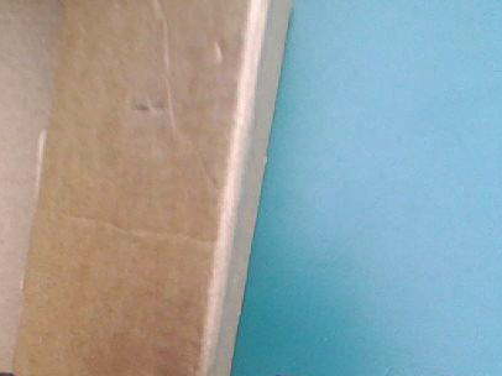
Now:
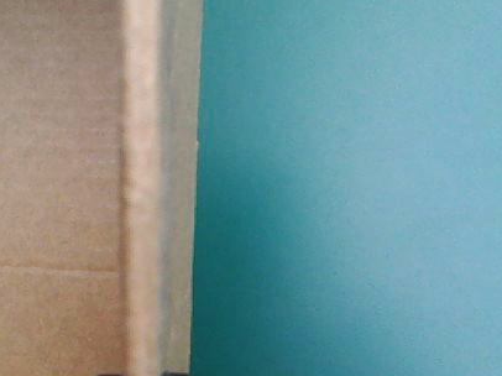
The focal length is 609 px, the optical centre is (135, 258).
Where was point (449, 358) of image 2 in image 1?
[458, 250]
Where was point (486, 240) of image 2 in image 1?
out of view
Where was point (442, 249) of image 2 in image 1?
[458, 125]
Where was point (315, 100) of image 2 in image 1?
out of view
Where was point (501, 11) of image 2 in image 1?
out of view
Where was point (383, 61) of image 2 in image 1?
out of view
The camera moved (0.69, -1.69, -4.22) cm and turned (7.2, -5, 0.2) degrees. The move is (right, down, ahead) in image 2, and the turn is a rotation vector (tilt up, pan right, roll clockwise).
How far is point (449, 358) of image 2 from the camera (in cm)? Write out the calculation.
In image 1: (458, 250)
Lens distortion: small
With the camera's turn undone = (458, 250) rotated by (-7.2, 5, -0.2) degrees = (532, 327)
Shift in x = 532 − 449 = 83 px
Pixels from centre = 532 − 135 = 397 px
Depth = (focal length × move right − pixels from centre × move ahead) ÷ shift = (609 × 0.69 − 397 × (-4.22)) ÷ 83 = (420.21 − (-1675.34)) ÷ 83 = 2095.55 ÷ 83 = 25.2 cm
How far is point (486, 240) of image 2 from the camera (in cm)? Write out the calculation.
In image 1: out of view, so can't triangulate
Depth ≈ 25.0 cm
